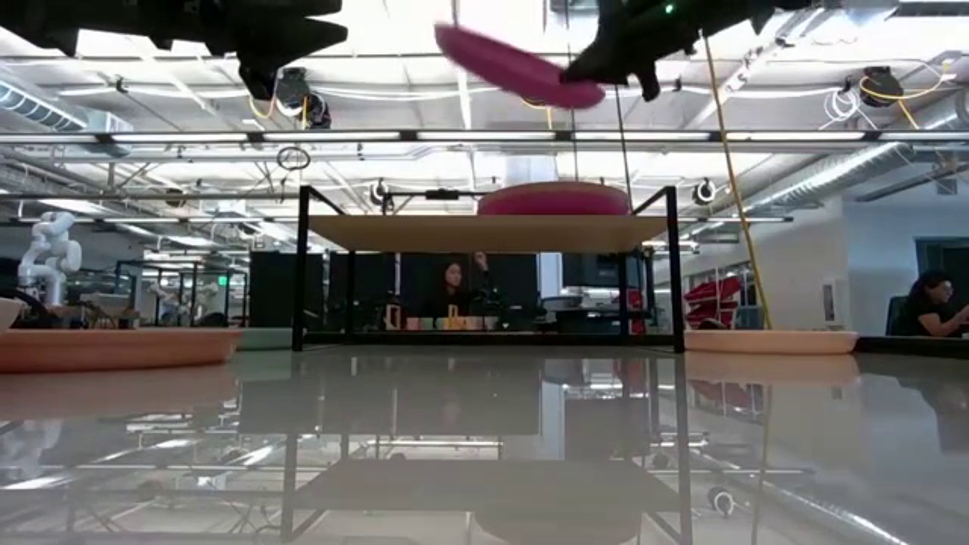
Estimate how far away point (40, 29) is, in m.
0.348
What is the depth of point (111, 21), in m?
0.364
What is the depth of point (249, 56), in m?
0.408
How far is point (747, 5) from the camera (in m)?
0.488
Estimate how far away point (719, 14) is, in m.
0.497
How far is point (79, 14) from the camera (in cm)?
35.8
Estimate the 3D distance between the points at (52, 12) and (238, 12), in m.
0.139
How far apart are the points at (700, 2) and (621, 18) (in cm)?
8.9
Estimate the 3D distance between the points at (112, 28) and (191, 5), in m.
0.074
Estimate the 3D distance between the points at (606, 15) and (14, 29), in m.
0.493
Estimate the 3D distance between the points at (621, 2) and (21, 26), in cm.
49.8
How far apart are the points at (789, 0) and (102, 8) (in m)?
0.602
